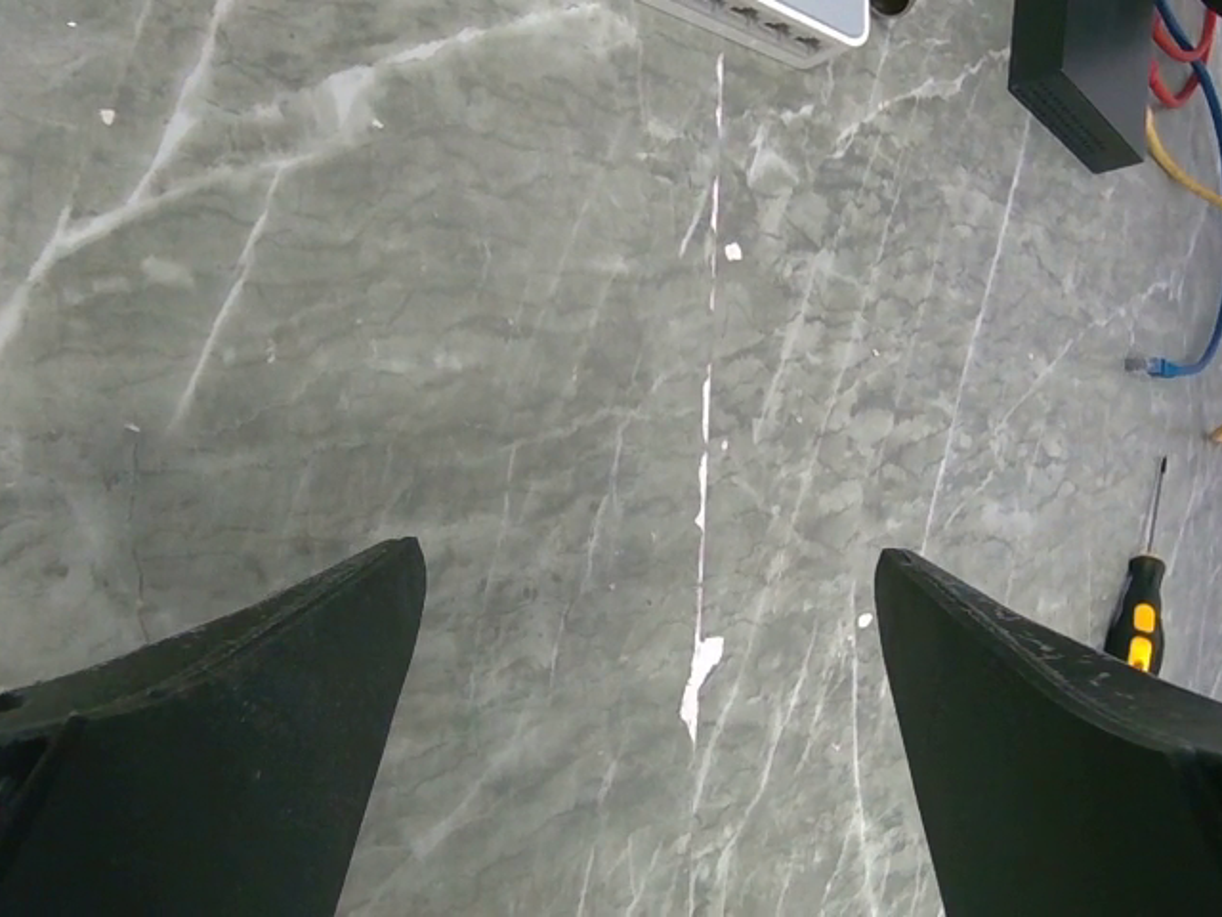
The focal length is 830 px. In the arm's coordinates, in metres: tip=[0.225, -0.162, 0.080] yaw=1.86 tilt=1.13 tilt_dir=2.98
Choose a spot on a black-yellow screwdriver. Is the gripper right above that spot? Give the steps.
Black-yellow screwdriver: at (1129, 640)
Going straight down, the gripper lands at: (460, 546)
Error right in the picture ≈ 0.380 m
Error up in the picture ≈ -0.055 m
Picture right, in the arm's axes = (cos(yaw), sin(yaw)) = (cos(1.86), sin(1.86)) = (-0.285, 0.958)
Picture up, in the arm's axes = (-sin(yaw), cos(yaw)) = (-0.958, -0.285)
Move = error right · picture right + error up · picture up = 0.380 · (-0.285, 0.958) + (-0.055) · (-0.958, -0.285) = (-0.056, 0.380) m
New position = tip + move = (0.225, -0.162) + (-0.056, 0.380) = (0.169, 0.218) m
Distance to move = √((-0.056)² + 0.380²) = 0.384 m
Lined up (within 0.02 m)? 0.384 ≥ 0.02, so no
